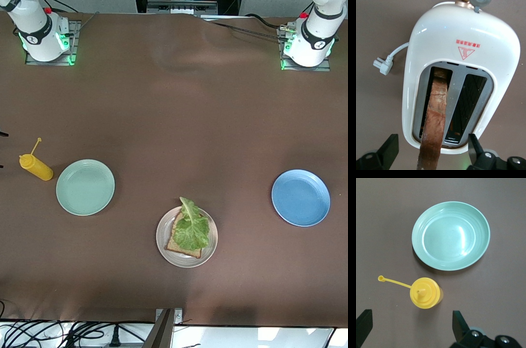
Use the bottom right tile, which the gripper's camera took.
(1) The empty mint-green plate at pixel column 451, row 235 less wide than 4.8 in?
a. No
b. Yes
Solution: a
(2) Which is the far one, the empty mint-green plate at pixel column 451, row 235 or the yellow squeeze bottle at pixel column 424, row 292?
a. the yellow squeeze bottle
b. the empty mint-green plate
Solution: b
(3) What is the true 3D distance from the empty mint-green plate at pixel column 451, row 235 to the yellow squeeze bottle at pixel column 424, row 292?
a. 5.3 in
b. 8.9 in
Solution: b
